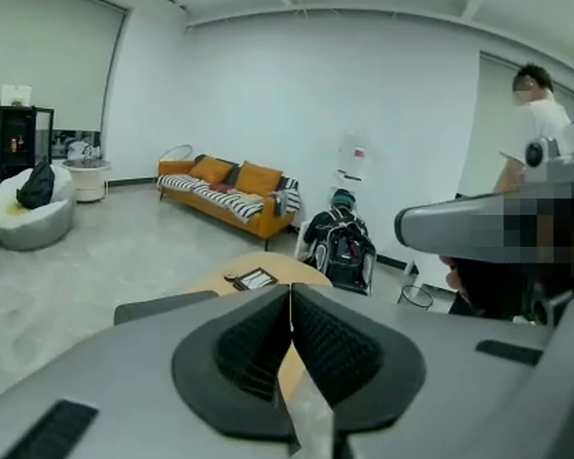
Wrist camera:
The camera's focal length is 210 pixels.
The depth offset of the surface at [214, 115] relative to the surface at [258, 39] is 0.54 m.
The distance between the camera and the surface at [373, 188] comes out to 1.97 m.
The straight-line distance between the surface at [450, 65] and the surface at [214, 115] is 2.84 m.
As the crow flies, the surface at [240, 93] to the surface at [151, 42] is 1.63 m.
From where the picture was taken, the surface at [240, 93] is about 2.20 m away.
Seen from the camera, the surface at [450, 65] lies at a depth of 1.27 m.
